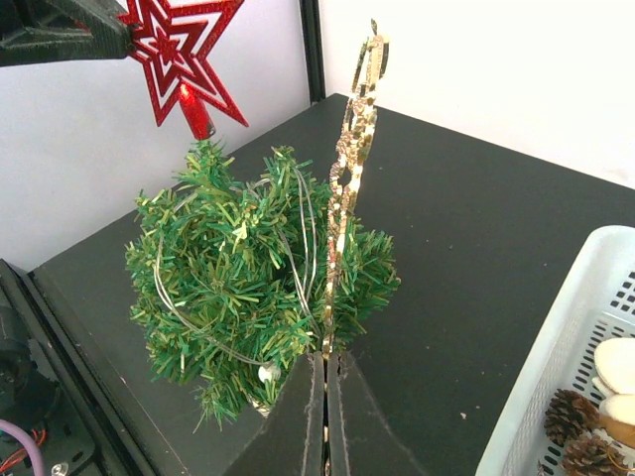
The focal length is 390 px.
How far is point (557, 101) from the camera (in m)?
0.60
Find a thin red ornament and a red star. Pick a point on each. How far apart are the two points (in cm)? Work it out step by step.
Thin red ornament: pixel (194, 111), depth: about 19.3 cm
Red star: pixel (157, 45), depth: about 17.5 cm
Offset across the image: about 2.7 cm
Depth offset = 19.3 - 17.5 = 1.8 cm
Total distance = sqrt(offset across the image^2 + depth offset^2) = sqrt(2.7^2 + 1.8^2) = 3.2 cm
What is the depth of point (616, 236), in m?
0.40
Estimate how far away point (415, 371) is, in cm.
42.7
